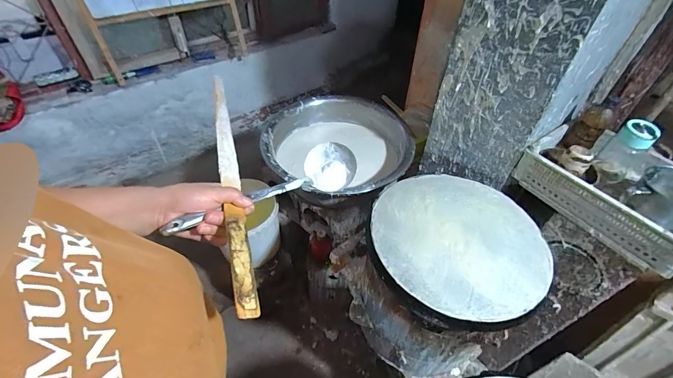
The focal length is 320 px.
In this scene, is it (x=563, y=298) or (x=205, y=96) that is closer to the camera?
(x=563, y=298)

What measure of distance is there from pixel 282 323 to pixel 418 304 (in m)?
0.876

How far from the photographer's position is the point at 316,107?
1156mm

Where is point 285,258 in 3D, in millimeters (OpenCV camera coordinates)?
(-190, 260, 1189)

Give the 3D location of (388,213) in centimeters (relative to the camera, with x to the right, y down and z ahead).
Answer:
(11.5, 5.4, 70.6)

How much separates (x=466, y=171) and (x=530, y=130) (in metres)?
0.225

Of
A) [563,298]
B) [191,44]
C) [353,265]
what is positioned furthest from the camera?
[191,44]

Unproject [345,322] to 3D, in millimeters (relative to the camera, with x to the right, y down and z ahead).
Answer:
(35, 524, 1254)

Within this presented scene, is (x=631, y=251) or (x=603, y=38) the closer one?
(x=603, y=38)

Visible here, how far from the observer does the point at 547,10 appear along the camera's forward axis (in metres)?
0.491

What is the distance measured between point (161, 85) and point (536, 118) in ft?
4.575

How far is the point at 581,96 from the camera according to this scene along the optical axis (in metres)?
0.669

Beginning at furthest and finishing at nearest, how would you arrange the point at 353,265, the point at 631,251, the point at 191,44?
the point at 191,44
the point at 353,265
the point at 631,251

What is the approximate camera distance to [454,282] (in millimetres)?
590

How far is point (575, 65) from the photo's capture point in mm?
525

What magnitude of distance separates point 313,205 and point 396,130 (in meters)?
0.377

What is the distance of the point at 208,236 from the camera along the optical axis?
0.411 metres

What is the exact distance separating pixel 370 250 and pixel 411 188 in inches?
7.21

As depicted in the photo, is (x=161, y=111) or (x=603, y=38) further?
(x=161, y=111)

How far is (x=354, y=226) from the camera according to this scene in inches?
42.87

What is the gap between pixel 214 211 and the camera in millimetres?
398

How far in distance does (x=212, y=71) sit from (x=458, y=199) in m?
1.329

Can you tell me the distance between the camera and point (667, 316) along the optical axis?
26.36 inches
